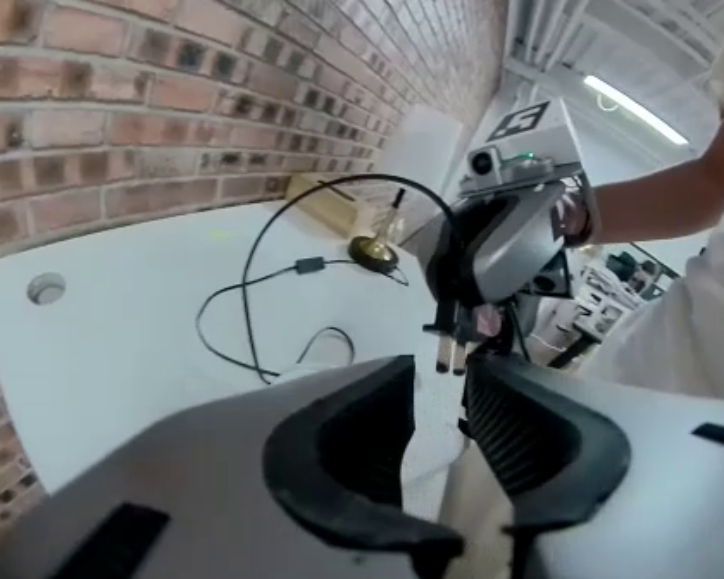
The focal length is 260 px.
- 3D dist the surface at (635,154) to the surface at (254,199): 4.00 metres
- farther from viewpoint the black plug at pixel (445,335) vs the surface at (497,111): the surface at (497,111)
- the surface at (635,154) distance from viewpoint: 1.76 metres
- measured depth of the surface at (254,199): 0.64 metres
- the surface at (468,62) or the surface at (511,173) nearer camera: the surface at (511,173)
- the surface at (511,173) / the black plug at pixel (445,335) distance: 0.13 metres
